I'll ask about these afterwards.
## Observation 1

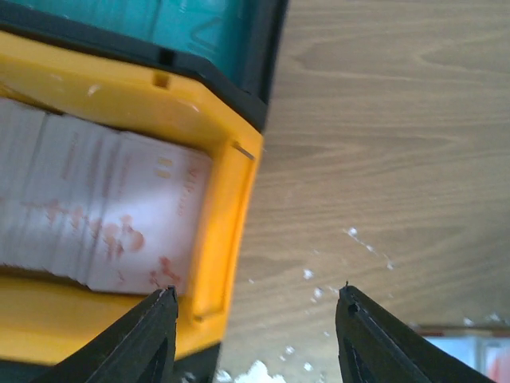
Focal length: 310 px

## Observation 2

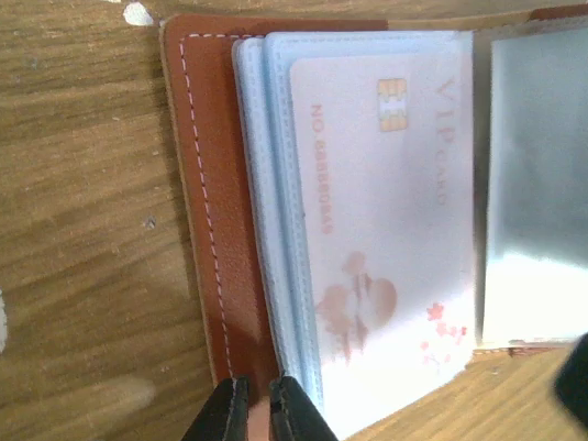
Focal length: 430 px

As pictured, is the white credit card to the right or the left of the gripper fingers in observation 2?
right
